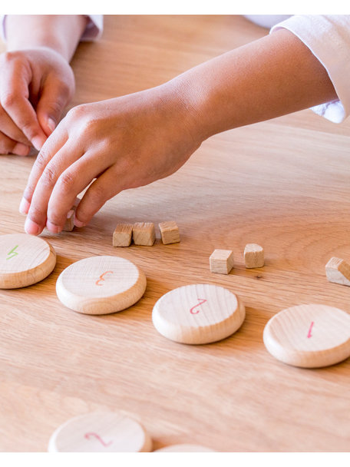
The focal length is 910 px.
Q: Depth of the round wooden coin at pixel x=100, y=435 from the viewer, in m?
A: The camera is 0.55 meters from the round wooden coin at pixel x=100, y=435.
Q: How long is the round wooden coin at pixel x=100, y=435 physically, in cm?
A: I'd guess 6 centimeters.
